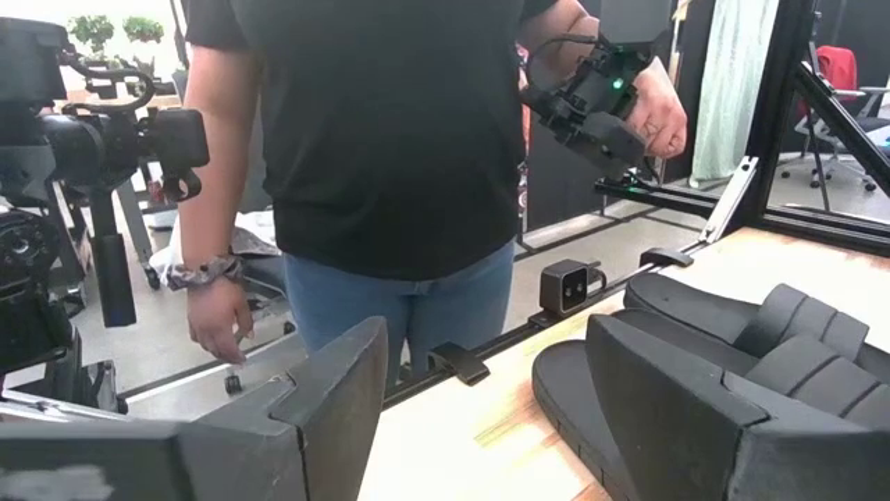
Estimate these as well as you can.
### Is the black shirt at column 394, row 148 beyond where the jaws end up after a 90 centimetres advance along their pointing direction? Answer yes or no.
no

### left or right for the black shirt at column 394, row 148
The black shirt at column 394, row 148? left.

